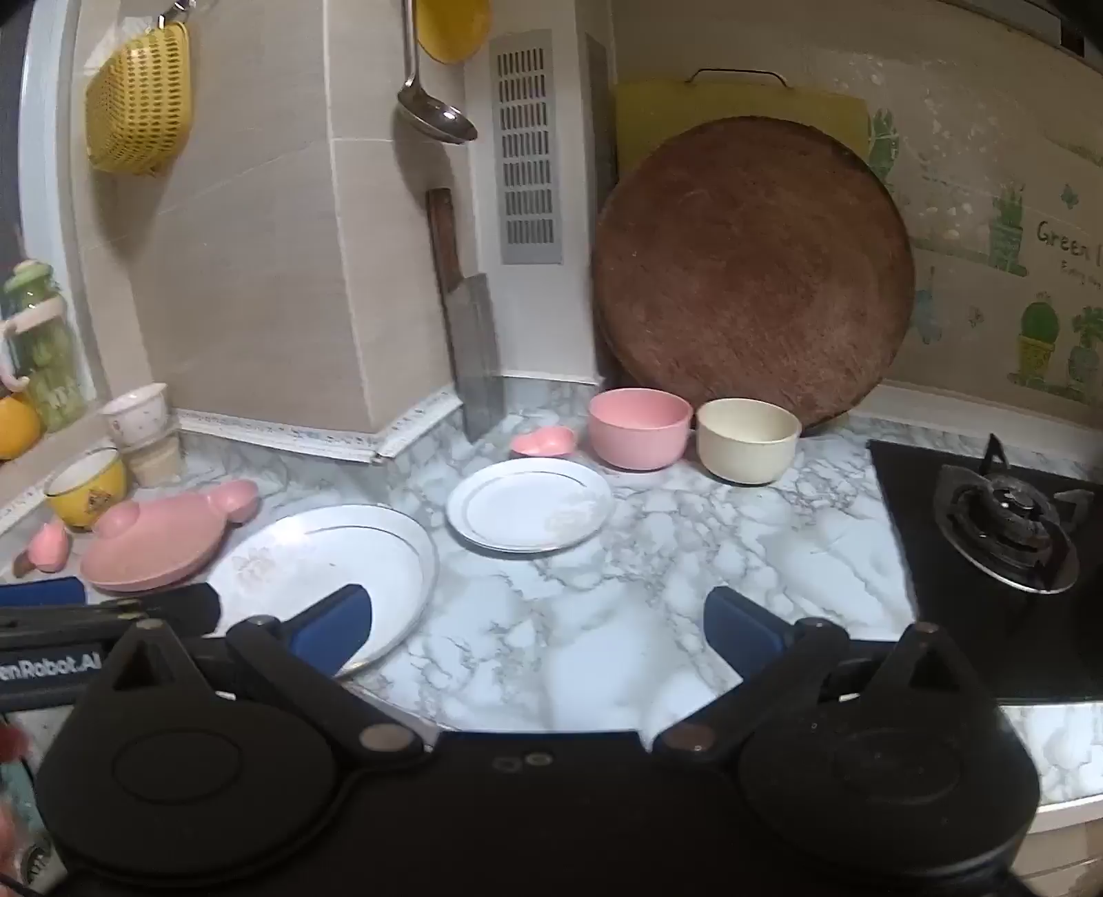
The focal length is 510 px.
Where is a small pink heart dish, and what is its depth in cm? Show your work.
Location: (544, 441)
Opposite edges: (512, 441), (576, 441)
Apparent span = 576 - 512 = 64 px
Actual span ≈ 7.2 cm
Distance from the camera = focal length × actual span / apparent span = 510 × 7.2 / 64 = 57.4 cm
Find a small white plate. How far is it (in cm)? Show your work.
Location: (529, 503)
Opposite edges: (445, 514), (614, 501)
Apparent span = √((614 - 445)² + (514 - 501)²) = 169 px
Actual span ≈ 15.8 cm
Distance from the camera = focal length × actual span / apparent span = 510 × 15.8 / 169 = 47.7 cm
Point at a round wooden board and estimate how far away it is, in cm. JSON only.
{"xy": [751, 275], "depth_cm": 49.7}
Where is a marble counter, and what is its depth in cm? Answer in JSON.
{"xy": [655, 587], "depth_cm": 38.6}
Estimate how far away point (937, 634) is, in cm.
7.3
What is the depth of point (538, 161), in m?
0.521
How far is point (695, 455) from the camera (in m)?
0.566
